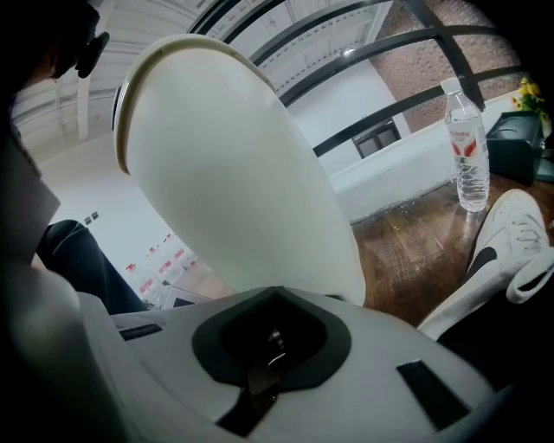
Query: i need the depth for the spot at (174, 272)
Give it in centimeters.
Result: ~149.5 centimeters
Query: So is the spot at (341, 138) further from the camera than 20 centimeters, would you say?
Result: yes
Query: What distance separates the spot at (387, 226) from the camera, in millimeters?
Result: ~276 millimeters
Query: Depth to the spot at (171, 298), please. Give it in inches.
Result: ~2.9 inches
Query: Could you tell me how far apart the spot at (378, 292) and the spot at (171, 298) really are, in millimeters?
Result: ~287 millimeters
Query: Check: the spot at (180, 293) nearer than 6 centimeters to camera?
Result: no
